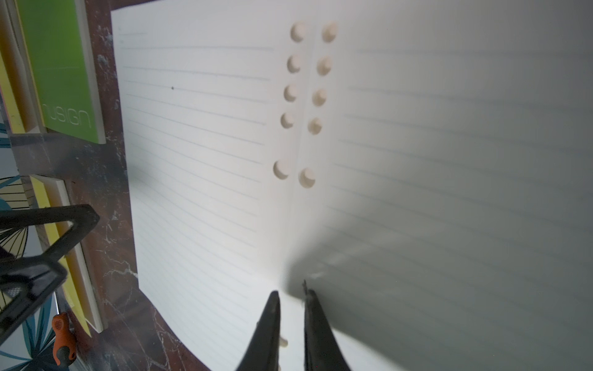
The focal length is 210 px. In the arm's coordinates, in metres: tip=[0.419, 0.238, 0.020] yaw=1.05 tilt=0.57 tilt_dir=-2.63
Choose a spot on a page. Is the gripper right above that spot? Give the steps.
Page: pixel (441, 241)
Spot straight below the gripper: (298, 294)
Error right in the picture ≈ 0.052 m
Error up in the picture ≈ 0.038 m
Picture right, in the arm's axes = (cos(yaw), sin(yaw)) = (cos(1.05), sin(1.05)) = (0.498, 0.867)
Picture up, in the arm's axes = (-sin(yaw), cos(yaw)) = (-0.867, 0.498)
Move = error right · picture right + error up · picture up = 0.052 · (0.498, 0.867) + 0.038 · (-0.867, 0.498) = (-0.007, 0.064) m
Target = tip + move = (0.419, 0.238) + (-0.007, 0.064) = (0.412, 0.302) m
Length of the move = √((-0.007)² + 0.064²) = 0.064 m
Lined up (within 0.02 m)? 0.064 ≥ 0.02, so no
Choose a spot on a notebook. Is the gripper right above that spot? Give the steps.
Notebook: pixel (359, 147)
Spot straight below the gripper: (298, 294)
Error right in the picture ≈ 0.026 m
Error up in the picture ≈ 0.066 m
Picture right, in the arm's axes = (cos(yaw), sin(yaw)) = (cos(1.05), sin(1.05)) = (0.498, 0.867)
Picture up, in the arm's axes = (-sin(yaw), cos(yaw)) = (-0.867, 0.498)
Move = error right · picture right + error up · picture up = 0.026 · (0.498, 0.867) + 0.066 · (-0.867, 0.498) = (-0.044, 0.055) m
Target = tip + move = (0.419, 0.238) + (-0.044, 0.055) = (0.375, 0.293) m
Length of the move = √((-0.044)² + 0.055²) = 0.070 m
Lined up (within 0.02 m)? 0.070 ≥ 0.02, so no
